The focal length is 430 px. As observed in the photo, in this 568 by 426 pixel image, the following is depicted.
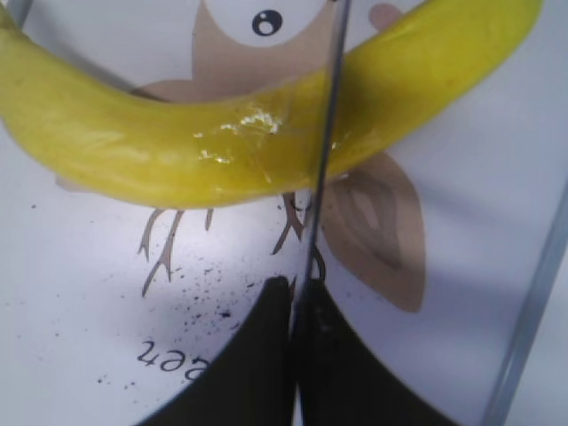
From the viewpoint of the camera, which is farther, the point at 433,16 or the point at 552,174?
the point at 552,174

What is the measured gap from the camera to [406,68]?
0.413 ft

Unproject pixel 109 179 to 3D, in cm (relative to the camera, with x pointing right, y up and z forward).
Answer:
(-5.1, 0.6, 12.7)

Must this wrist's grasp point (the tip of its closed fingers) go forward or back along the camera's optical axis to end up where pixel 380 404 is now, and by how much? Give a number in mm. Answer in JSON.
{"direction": "back", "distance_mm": 54}

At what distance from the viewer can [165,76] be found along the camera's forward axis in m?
0.157

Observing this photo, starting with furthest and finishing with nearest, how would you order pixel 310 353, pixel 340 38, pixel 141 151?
pixel 340 38
pixel 141 151
pixel 310 353

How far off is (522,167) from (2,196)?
0.626ft

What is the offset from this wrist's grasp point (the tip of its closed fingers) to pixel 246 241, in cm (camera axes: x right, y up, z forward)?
(-1.7, 1.7, 4.0)

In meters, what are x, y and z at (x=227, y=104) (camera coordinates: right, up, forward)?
(-0.017, 0.028, 0.127)

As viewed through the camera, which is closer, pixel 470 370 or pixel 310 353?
pixel 310 353

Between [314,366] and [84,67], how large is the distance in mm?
132

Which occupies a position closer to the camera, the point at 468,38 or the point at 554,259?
the point at 468,38

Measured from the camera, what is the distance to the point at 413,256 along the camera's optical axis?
163 millimetres

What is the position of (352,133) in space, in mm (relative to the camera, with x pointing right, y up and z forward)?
(19, 19, 127)

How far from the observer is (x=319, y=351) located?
3.28 inches

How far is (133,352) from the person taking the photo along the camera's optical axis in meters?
0.162

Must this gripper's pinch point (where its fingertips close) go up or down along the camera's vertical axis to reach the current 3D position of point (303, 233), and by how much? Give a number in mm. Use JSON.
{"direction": "up", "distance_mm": 20}

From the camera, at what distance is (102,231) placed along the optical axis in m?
0.159

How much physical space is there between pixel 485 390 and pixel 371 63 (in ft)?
0.421

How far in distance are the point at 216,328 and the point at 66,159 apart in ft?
0.259

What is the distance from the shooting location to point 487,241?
0.164m

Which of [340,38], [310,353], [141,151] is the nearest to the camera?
[310,353]

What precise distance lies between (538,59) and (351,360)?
142 millimetres

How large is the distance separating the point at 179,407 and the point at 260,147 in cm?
7.6

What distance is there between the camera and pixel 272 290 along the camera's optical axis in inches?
4.38

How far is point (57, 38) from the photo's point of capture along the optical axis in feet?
0.509

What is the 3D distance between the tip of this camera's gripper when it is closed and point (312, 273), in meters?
0.043
